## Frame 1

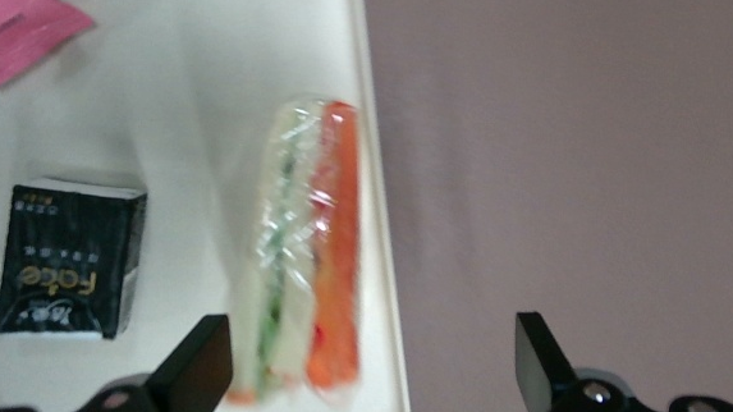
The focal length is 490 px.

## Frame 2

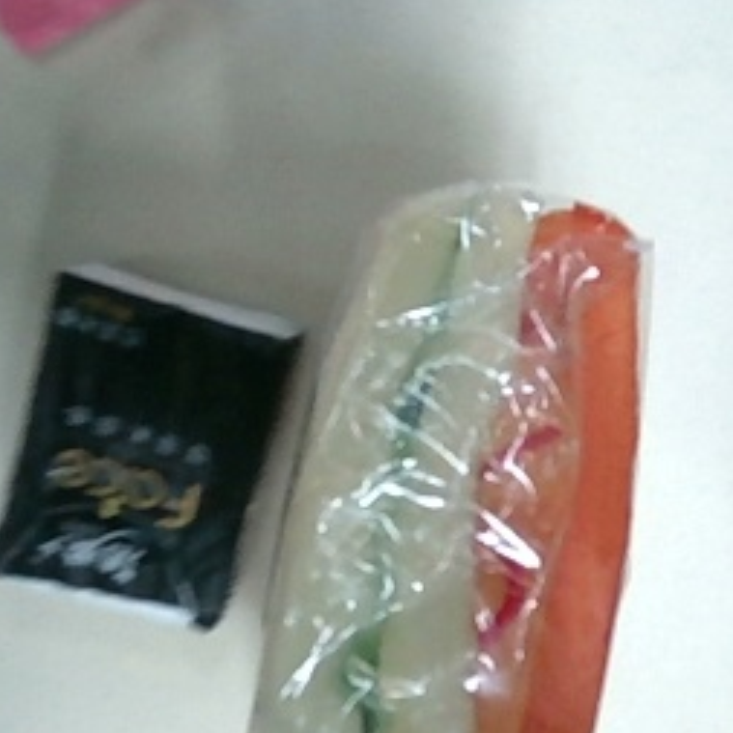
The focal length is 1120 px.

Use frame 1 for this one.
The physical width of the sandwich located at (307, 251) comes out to 2 inches.
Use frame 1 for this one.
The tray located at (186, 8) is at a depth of 10 inches.
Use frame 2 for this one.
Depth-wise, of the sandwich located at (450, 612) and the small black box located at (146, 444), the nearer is the sandwich.
